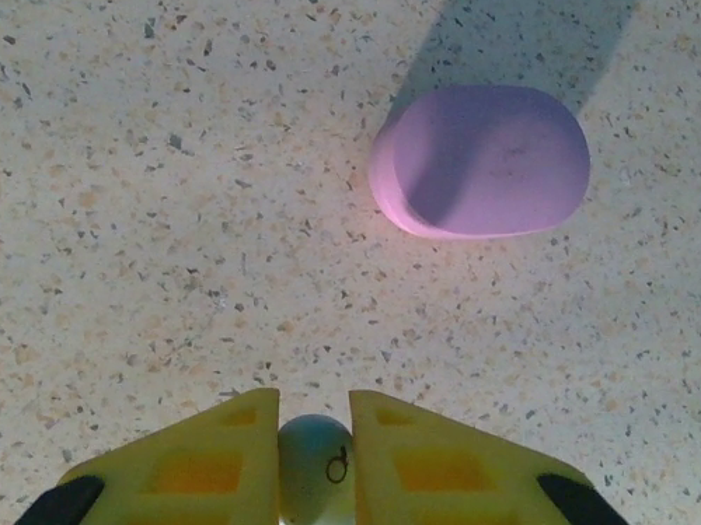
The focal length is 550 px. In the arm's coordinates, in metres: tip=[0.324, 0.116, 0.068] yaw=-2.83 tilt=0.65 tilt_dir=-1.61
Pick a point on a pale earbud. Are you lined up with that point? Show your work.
Pale earbud: pixel (317, 479)
Going straight down, the gripper lands at: (317, 420)
Error right in the picture: about -0.002 m
Error up in the picture: about -0.008 m
Picture right, in the arm's axes = (cos(yaw), sin(yaw)) = (cos(-2.83), sin(-2.83)) = (-0.952, -0.307)
Picture up, in the arm's axes = (-sin(yaw), cos(yaw)) = (0.307, -0.952)
Move = error right * picture right + error up * picture up = -0.002 * (-0.952, -0.307) + (-0.008) * (0.307, -0.952) = (-0.001, 0.008) m
New position = tip + move = (0.324, 0.116) + (-0.001, 0.008) = (0.323, 0.124) m
Length of the move = sqrt((-0.001)^2 + 0.008^2) = 0.008 m
Lined up (within 0.02 m)? 0.008 < 0.02, so yes
